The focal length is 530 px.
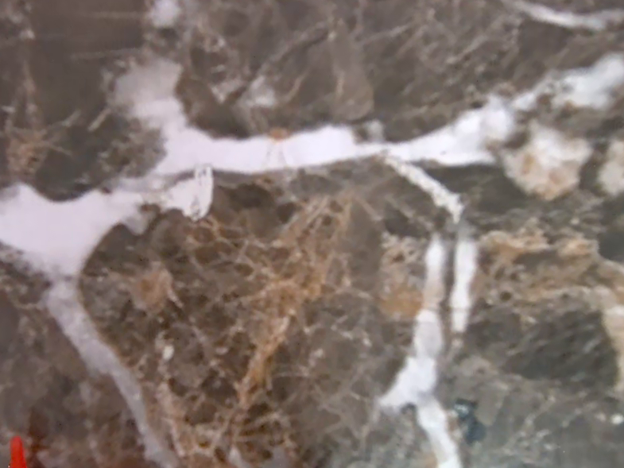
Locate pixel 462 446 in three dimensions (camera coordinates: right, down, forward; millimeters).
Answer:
(27, 37, 99)

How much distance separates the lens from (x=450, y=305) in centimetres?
9.6

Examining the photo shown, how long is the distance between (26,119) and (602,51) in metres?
0.095

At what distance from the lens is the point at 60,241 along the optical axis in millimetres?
86

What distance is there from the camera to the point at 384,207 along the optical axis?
93 millimetres

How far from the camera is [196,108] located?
8.7 centimetres

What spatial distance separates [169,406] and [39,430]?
0.023m

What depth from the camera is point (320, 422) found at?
0.311 ft

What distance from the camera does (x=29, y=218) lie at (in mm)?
85

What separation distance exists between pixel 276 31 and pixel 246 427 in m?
0.063

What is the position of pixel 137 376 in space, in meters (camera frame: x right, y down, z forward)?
(-0.031, 0.023, 0.089)

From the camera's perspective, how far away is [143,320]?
0.291 feet

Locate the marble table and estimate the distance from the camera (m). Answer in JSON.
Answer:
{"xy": [254, 45], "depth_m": 0.088}

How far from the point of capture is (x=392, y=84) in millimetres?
92

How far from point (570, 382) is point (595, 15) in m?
0.059
